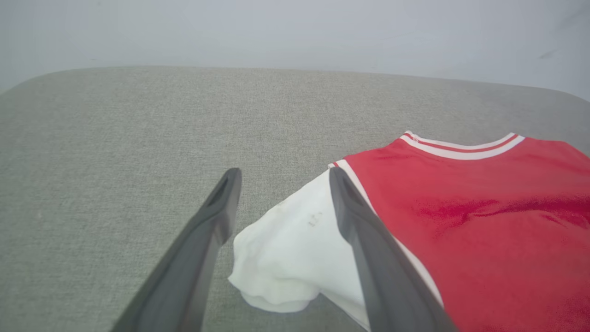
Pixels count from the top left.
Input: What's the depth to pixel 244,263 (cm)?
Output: approx. 14.4 centimeters
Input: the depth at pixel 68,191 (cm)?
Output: approx. 17.9 centimeters
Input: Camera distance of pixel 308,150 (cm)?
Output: approx. 22.8 centimeters
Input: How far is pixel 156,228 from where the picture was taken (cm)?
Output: approx. 16.5 centimeters
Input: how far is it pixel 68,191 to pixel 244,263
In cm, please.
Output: approx. 16.4 centimeters
